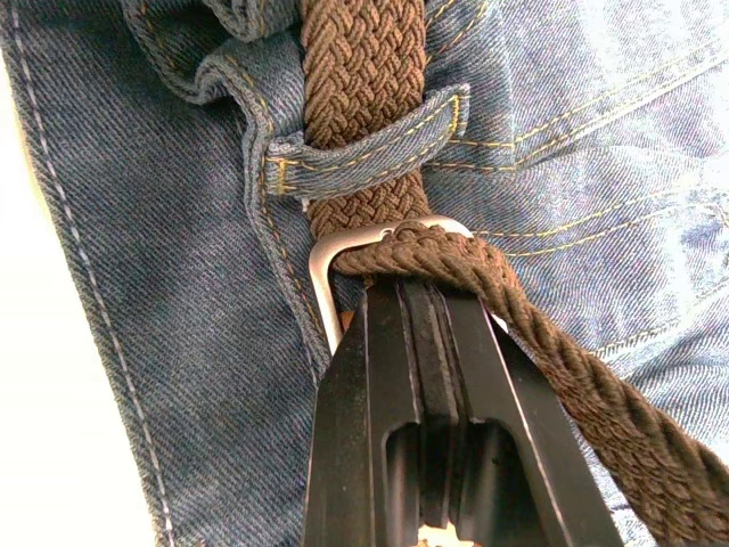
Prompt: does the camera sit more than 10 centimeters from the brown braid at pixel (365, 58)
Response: no

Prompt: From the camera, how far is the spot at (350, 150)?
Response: Around 8.7 centimeters.

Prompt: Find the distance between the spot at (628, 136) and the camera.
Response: Roughly 14.5 centimeters from the viewpoint.

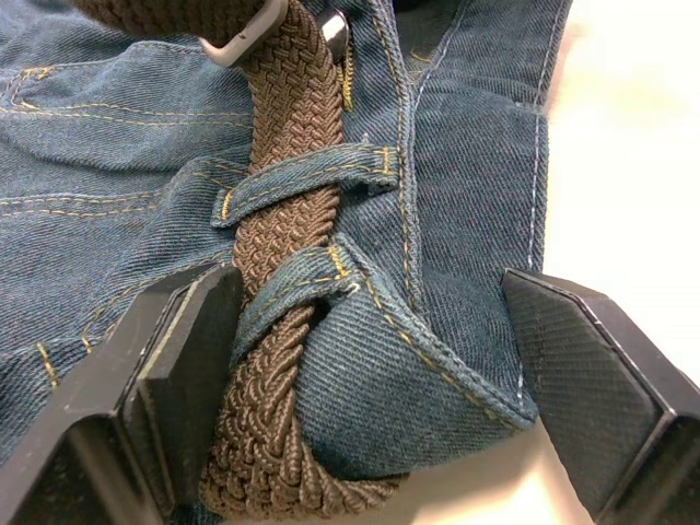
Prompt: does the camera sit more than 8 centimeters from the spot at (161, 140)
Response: yes

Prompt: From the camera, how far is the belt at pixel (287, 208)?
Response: Around 10.9 centimeters.

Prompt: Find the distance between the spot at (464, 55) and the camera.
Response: Roughly 14.6 centimeters from the viewpoint.

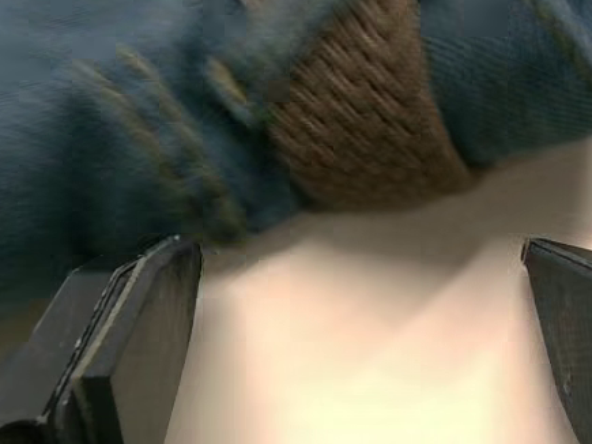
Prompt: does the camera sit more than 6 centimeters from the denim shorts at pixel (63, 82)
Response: yes

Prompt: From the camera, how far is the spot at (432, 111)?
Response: Around 8.5 centimeters.

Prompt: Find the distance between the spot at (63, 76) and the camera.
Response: Roughly 9.3 centimeters from the viewpoint.

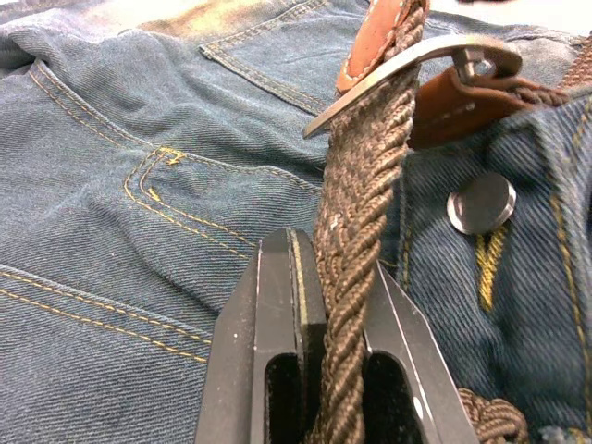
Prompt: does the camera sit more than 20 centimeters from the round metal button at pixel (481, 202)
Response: no

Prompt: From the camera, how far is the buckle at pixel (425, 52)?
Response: Around 6.7 centimeters.

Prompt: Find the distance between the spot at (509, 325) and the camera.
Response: Roughly 7.8 centimeters from the viewpoint.

